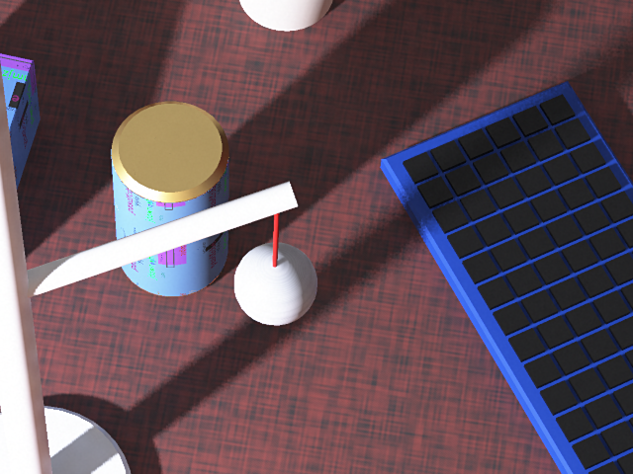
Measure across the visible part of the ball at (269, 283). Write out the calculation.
Physical size ≈ 4.2 cm
Endpoints: (234, 283), (316, 283)
Size in the image = 316 - 234 = 82 px
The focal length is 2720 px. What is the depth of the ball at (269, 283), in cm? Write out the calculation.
Distance from the camera = focal length · physical size / size in the image = 2720 · 4.2 / 82 = 139.3 cm
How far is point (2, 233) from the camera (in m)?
1.247
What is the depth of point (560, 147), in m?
1.651
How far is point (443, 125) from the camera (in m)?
1.676
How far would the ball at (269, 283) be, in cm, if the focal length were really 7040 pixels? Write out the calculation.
Distance from the camera = focal length · physical size / size in the image = 7040 · 4.2 / 82 = 360.6 cm
